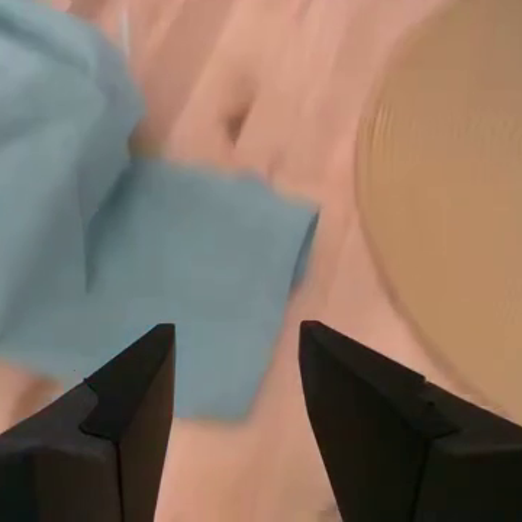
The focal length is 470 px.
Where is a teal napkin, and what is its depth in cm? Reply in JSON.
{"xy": [22, 234], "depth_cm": 25.4}
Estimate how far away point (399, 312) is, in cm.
26.4
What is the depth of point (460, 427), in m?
0.060
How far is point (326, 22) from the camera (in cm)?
34.5
